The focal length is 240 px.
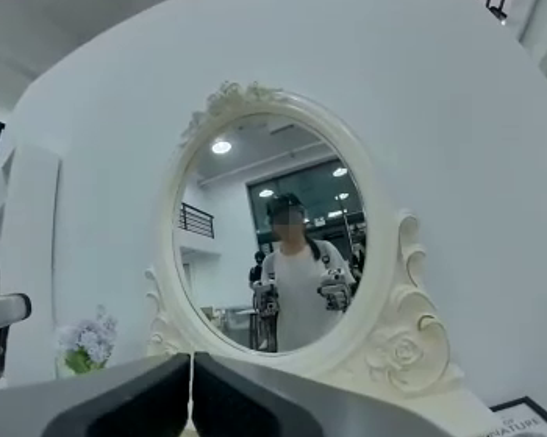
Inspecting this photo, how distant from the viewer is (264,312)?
0.50 metres

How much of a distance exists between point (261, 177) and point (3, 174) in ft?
4.44

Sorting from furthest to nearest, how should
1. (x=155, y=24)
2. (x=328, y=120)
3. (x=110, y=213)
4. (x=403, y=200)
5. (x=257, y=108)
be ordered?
(x=155, y=24)
(x=110, y=213)
(x=257, y=108)
(x=328, y=120)
(x=403, y=200)

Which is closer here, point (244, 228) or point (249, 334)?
point (249, 334)

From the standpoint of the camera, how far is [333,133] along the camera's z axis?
500 mm

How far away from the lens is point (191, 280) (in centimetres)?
55.7

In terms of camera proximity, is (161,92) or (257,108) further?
(161,92)

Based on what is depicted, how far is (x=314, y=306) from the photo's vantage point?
18.45 inches

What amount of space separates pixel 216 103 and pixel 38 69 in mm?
4829

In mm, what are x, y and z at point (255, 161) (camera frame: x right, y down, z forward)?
(-41, -142, 586)

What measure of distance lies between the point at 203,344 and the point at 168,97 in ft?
2.52

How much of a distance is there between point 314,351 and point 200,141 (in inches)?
22.24

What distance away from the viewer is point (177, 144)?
610 mm

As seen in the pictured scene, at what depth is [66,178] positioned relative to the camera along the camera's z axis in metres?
0.84

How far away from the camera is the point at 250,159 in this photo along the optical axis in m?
0.59

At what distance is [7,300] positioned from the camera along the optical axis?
101mm

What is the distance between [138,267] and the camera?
588mm

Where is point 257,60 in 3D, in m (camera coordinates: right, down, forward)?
(-0.023, -0.452, 0.621)

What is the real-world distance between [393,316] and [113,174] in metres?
0.91

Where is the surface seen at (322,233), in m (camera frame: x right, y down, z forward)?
(0.103, 0.030, 0.506)

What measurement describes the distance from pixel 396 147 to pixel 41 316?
133.2cm

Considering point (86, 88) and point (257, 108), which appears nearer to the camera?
point (257, 108)

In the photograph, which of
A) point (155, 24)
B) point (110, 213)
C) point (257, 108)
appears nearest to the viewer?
point (257, 108)
